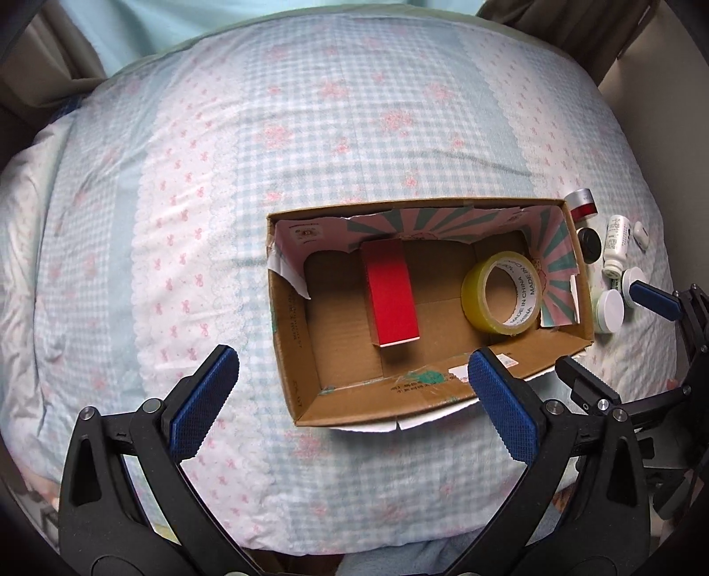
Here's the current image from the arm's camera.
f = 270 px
(1) For this image, is the bed @ 310,133 less than 80 cm away from the camera?
Solution: Yes
(2) Of pixel 509,387 and the red box @ 392,301, which is a longer way from the camera?
Solution: The red box @ 392,301
(3) Any idea how far the bed @ 310,133 is from the red box @ 392,301?
Solution: 24.6 cm
(4) Out of the cardboard box @ 301,355 and pixel 248,272, which is closer in?
Solution: The cardboard box @ 301,355
(5) How far is the yellow tape roll @ 501,290 located from the cardboard box @ 301,355?
Solution: 24.9 cm
(6) Where along the depth axis is the yellow tape roll @ 501,290, counting from the camera?
Solution: 30.9 cm
(7) Estimate the true distance between pixel 445,135 and pixel 144,215.
Solution: 45.3 cm
